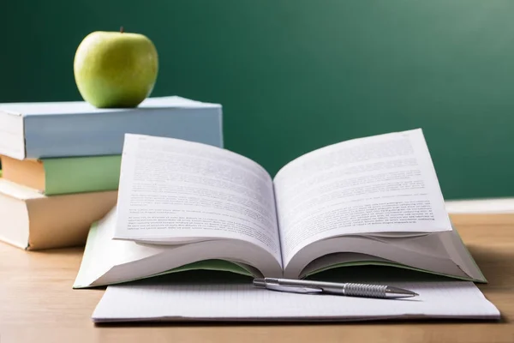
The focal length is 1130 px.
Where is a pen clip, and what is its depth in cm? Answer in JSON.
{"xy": [294, 289], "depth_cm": 85.0}
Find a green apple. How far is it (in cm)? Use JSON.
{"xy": [116, 69], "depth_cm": 109.3}
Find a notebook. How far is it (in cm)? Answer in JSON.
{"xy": [284, 302], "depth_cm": 82.5}
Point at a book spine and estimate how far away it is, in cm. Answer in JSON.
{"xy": [116, 129], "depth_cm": 106.7}
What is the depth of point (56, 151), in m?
1.034
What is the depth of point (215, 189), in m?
0.943
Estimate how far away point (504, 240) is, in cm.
103.3
